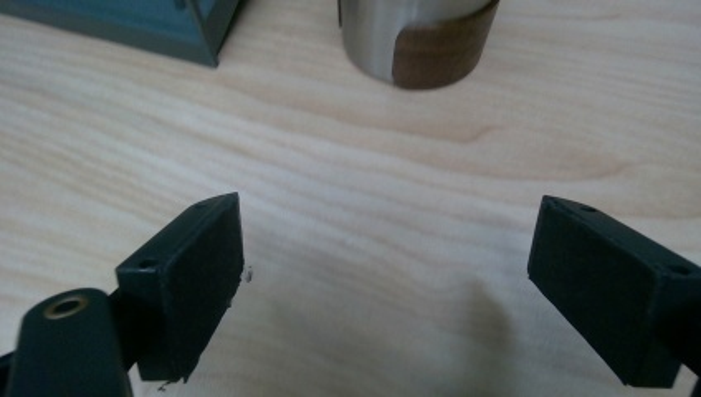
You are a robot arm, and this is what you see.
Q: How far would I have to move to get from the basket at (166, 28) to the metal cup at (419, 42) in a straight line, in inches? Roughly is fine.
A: ~4 in
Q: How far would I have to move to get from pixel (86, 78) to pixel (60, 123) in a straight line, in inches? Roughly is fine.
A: ~1 in
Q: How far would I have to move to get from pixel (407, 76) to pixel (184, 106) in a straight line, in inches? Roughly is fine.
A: ~4 in
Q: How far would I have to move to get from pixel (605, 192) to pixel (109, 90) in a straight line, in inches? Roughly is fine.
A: ~8 in
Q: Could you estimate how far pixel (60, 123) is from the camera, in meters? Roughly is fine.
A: ~0.15 m
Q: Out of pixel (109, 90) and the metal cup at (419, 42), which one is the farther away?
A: pixel (109, 90)
